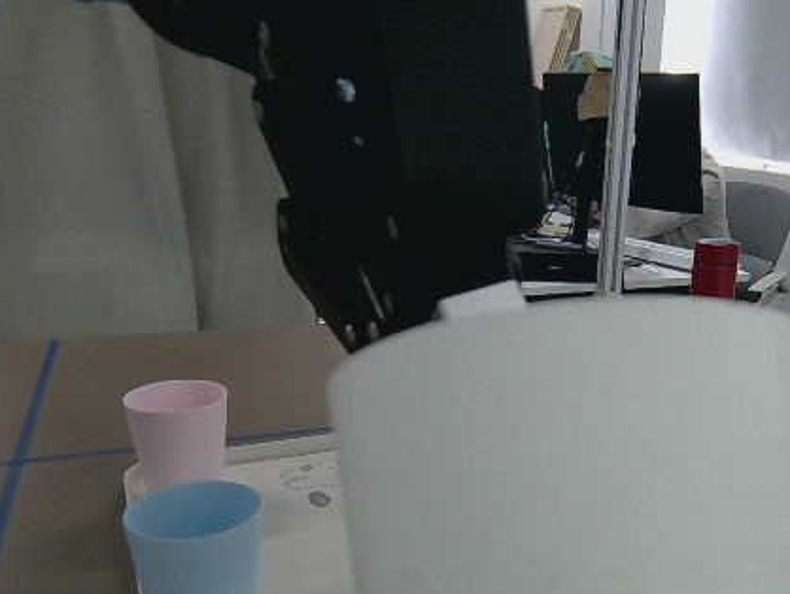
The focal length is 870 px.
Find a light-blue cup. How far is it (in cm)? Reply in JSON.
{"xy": [208, 515], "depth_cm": 52.8}
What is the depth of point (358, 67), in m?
0.186
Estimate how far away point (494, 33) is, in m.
0.178
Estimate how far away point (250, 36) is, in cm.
23.1
